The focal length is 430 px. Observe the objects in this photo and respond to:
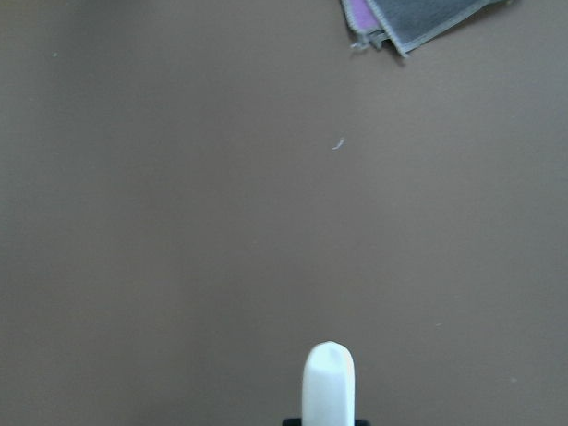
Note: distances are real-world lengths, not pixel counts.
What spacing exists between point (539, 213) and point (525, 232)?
16 millimetres

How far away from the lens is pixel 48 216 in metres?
0.357

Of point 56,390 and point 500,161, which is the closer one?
point 500,161

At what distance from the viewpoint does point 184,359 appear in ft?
1.043

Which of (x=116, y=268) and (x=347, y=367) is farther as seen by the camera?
(x=116, y=268)

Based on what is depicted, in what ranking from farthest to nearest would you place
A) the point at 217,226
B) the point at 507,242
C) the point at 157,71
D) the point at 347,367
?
the point at 157,71 → the point at 217,226 → the point at 507,242 → the point at 347,367

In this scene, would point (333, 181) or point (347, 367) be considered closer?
point (347, 367)

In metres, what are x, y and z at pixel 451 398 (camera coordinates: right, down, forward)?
(0.111, 0.123, 0.283)

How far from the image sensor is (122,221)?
345 millimetres

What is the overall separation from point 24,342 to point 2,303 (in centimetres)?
3.9

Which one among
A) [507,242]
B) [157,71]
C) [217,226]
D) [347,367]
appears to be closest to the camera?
[347,367]

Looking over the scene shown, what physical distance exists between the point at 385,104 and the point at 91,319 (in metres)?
0.281

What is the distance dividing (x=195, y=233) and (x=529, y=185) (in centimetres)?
24.5

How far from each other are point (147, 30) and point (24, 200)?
179mm

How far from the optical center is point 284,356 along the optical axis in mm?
306

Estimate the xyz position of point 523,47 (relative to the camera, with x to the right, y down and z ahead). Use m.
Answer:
(0.176, -0.122, 0.311)

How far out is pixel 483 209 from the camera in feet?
0.977

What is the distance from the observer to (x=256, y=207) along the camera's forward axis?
32.7 cm

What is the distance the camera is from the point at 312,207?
1.047 ft

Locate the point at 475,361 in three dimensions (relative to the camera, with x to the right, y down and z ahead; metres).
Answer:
(0.128, 0.099, 0.284)

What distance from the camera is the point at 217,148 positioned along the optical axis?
1.116 feet

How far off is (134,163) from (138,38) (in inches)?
4.38

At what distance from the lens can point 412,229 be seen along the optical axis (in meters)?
0.304
